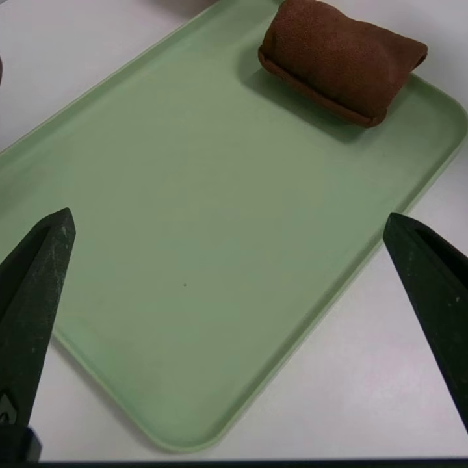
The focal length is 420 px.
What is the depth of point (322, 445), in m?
0.267
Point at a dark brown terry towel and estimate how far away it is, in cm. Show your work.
Pixel: (344, 60)
Opposite edges: (269, 28), (400, 88)
Apparent size = sqrt((400 - 269)^2 + (88 - 28)^2) = 144 px
Physical size: about 11.7 cm
Depth = focal length * physical size / apparent size = 420 * 11.7 / 144 = 34.1 cm
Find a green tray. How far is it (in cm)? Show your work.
Pixel: (232, 194)
Opposite edges: (91, 89), (335, 298)
Apparent size = sqrt((335 - 91)^2 + (298 - 89)^2) = 321 px
Physical size: about 27.1 cm
Depth = focal length * physical size / apparent size = 420 * 27.1 / 321 = 35.5 cm
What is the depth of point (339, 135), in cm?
36.6
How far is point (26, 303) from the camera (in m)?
0.087
